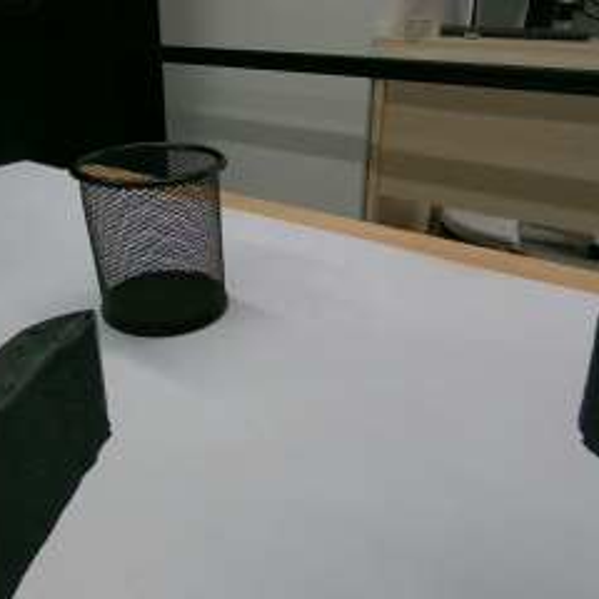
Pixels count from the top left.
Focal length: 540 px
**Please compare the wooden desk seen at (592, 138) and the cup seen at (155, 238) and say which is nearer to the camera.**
The cup

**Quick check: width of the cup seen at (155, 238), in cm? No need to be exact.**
About 7 cm

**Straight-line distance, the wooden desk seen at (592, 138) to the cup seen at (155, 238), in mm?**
About 1255 mm

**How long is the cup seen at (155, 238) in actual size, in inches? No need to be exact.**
About 5 in

